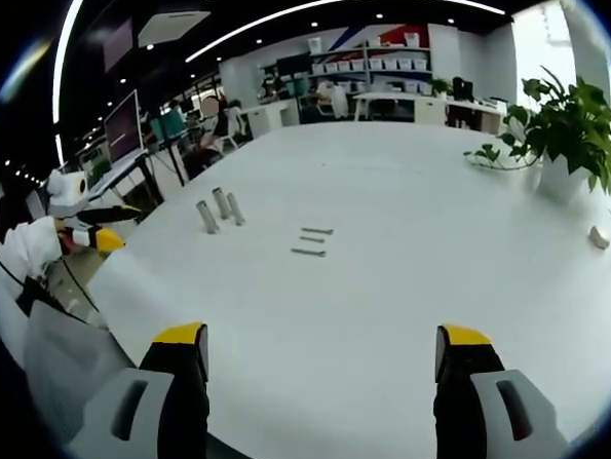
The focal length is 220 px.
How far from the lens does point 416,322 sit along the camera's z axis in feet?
0.63

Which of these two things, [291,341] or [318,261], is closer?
[291,341]

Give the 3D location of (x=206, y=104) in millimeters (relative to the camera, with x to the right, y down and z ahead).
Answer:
(-1242, -1564, 2179)

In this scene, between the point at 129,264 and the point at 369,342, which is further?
the point at 129,264

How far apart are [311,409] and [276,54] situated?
6385 mm

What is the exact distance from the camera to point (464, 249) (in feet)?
0.82

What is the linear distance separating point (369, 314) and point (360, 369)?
2.48 inches

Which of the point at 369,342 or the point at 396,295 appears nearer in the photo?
the point at 369,342

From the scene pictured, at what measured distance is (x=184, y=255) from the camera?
358mm

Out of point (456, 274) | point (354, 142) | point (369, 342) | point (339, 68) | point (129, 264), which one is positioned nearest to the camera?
point (369, 342)

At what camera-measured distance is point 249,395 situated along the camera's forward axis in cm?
16.0

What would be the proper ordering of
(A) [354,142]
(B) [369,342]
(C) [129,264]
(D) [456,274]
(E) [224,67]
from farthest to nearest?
(E) [224,67] > (A) [354,142] > (C) [129,264] > (D) [456,274] > (B) [369,342]

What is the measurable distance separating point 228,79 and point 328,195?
21.313 ft

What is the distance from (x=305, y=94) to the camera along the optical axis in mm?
3633

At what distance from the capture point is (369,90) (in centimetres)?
423.6

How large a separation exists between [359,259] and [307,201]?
7.26 inches

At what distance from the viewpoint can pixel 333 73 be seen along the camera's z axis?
4309 mm

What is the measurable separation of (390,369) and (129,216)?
47.0 centimetres

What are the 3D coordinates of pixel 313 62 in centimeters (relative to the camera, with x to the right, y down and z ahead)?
(17.3, -424.0, 428.9)

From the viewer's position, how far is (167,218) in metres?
0.50

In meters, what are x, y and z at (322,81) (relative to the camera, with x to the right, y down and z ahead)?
(0.410, -3.706, 4.509)

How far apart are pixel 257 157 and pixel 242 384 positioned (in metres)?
0.71

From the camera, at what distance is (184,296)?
0.28m
